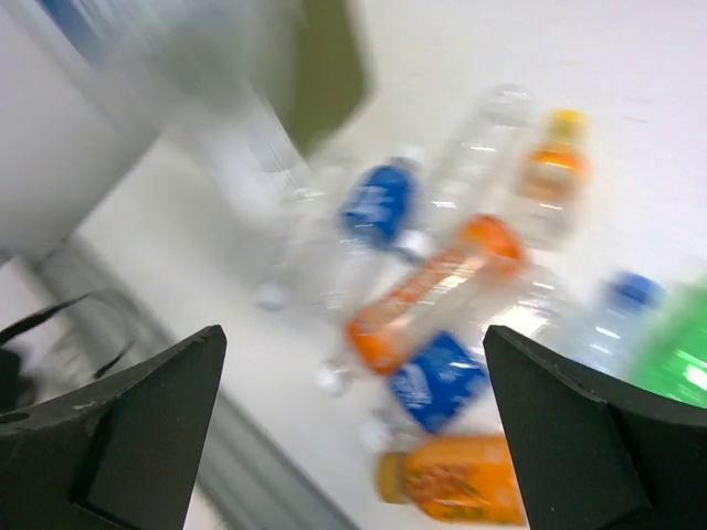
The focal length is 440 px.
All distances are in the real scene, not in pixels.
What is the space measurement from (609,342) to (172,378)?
377mm

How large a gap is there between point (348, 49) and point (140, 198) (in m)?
0.362

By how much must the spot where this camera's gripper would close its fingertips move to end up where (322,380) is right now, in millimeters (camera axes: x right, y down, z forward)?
(-35, 90, 287)

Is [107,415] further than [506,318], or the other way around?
[506,318]

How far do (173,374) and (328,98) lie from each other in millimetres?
467

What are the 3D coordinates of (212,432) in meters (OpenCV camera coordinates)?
(-0.151, 0.170, 0.447)

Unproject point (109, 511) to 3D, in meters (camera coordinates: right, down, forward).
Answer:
(-0.048, 0.047, 0.082)

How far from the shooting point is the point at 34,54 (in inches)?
23.83

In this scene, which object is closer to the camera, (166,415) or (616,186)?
(166,415)

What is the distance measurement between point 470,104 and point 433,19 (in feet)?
0.565

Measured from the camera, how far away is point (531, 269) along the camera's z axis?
16.55 inches

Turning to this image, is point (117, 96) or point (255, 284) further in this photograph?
point (117, 96)

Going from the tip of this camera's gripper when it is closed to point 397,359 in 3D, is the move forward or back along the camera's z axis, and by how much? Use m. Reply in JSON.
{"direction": "forward", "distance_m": 0.228}

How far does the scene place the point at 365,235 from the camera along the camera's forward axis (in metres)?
0.457

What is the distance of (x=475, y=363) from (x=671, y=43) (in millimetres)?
442

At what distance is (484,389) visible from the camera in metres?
0.354

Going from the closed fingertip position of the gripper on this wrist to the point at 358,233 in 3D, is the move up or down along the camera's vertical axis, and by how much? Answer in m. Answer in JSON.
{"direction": "up", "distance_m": 0.060}

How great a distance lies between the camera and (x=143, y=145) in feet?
2.553

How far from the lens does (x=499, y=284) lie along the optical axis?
15.92 inches

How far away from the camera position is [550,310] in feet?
1.312

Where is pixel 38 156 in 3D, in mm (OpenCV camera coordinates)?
(-497, -173, 665)

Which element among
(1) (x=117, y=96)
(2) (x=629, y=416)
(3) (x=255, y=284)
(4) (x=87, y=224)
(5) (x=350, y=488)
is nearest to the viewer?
(2) (x=629, y=416)

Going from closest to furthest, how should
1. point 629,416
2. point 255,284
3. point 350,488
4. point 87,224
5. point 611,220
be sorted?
point 629,416 → point 350,488 → point 611,220 → point 255,284 → point 87,224

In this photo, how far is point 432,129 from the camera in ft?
1.726

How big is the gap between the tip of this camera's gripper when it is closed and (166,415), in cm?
6.4

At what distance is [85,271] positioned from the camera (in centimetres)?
59.6

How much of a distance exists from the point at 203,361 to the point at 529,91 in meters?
0.512
